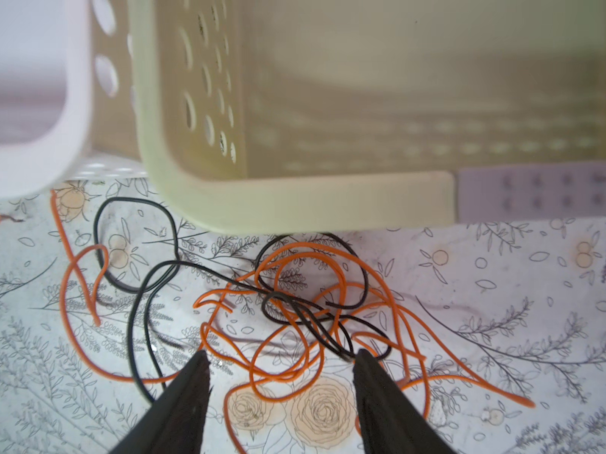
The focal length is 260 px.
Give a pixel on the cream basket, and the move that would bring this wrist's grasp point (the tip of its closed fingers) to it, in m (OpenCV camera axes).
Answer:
(277,117), offset (-0.004, -0.101, 0.034)

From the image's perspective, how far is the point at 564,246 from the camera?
0.151 meters

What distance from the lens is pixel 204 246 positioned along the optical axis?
134 mm

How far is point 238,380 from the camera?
140 millimetres

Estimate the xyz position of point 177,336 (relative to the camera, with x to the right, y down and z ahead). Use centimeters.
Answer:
(-6.9, 5.6, 13.6)

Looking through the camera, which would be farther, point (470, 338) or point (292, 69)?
point (470, 338)

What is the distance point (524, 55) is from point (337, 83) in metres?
0.098

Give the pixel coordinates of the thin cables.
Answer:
(292, 305)

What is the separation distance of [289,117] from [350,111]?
3.2 centimetres

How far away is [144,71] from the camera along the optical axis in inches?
1.89

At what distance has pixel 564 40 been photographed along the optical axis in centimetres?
14.1

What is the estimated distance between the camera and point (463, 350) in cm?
15.0

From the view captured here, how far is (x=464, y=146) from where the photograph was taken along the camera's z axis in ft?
0.459

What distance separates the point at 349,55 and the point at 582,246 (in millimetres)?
159

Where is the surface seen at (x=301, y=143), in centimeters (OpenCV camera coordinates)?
(-0.1, -4.1, 13.1)

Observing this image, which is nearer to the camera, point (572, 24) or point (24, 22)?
point (24, 22)

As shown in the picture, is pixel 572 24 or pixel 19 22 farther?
pixel 572 24

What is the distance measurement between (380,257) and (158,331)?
12.7 centimetres

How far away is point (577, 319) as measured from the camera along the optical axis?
6.06 inches
